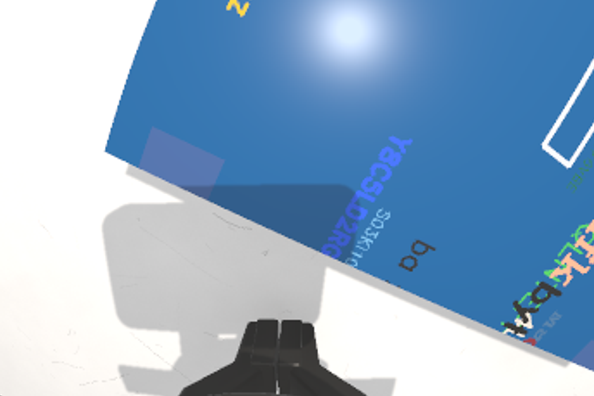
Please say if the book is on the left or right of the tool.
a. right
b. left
a
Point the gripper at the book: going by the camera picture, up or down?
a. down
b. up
b
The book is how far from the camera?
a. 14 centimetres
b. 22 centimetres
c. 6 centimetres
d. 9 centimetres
d
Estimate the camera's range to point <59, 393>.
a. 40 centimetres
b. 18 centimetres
b
